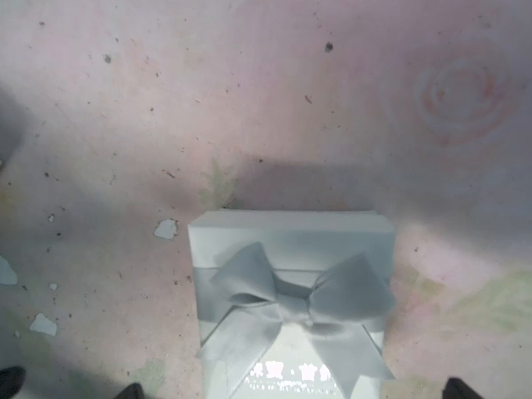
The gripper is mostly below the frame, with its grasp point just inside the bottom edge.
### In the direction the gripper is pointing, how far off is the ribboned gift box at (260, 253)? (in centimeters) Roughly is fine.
Close to 3 cm.

